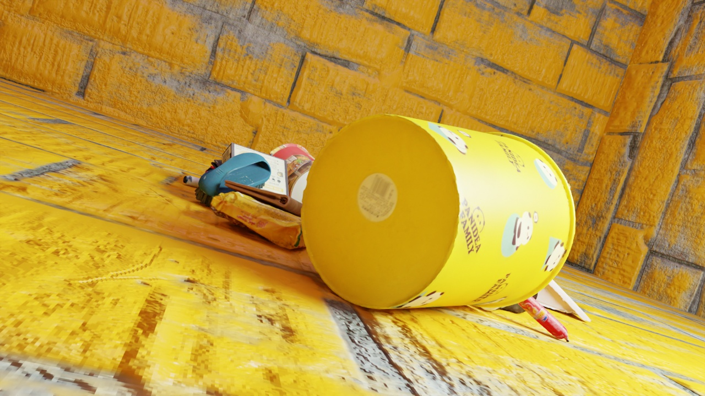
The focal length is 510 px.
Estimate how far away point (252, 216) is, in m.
0.644
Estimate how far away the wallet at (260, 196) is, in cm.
74.4
